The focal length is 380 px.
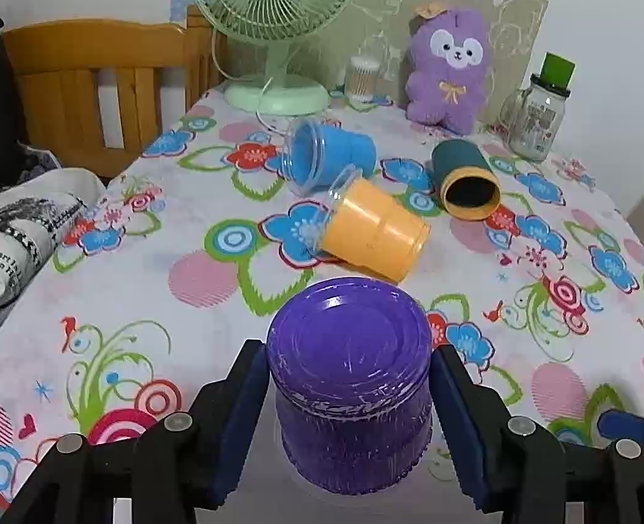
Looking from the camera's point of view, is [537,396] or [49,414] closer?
[49,414]

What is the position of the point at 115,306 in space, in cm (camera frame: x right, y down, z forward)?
(-15.3, 3.4, 25.3)

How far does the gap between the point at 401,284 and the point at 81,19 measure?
792 millimetres

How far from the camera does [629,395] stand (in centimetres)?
23.8

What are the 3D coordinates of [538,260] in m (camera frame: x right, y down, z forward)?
(0.229, 0.000, 0.360)

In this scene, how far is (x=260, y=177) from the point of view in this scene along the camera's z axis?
404 millimetres

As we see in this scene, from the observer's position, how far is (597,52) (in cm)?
52.3

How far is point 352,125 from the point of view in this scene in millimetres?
543

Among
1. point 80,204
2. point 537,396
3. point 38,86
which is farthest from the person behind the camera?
point 38,86

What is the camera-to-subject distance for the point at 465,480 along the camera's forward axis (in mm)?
75

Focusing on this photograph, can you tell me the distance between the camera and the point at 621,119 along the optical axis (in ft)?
1.969

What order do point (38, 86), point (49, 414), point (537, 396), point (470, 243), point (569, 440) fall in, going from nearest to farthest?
1. point (49, 414)
2. point (569, 440)
3. point (537, 396)
4. point (470, 243)
5. point (38, 86)

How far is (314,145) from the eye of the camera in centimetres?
35.8

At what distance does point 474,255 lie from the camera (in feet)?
1.150

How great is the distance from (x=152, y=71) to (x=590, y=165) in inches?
37.38

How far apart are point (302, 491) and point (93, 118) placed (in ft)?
2.765

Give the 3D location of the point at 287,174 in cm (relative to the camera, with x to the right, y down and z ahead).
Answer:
(-3.8, -9.6, 41.3)

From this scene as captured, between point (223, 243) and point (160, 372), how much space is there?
5.15 inches

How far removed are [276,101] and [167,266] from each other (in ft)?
1.144

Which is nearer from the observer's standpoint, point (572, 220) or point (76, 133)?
point (572, 220)

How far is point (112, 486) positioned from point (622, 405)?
348mm

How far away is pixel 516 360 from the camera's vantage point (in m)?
0.263
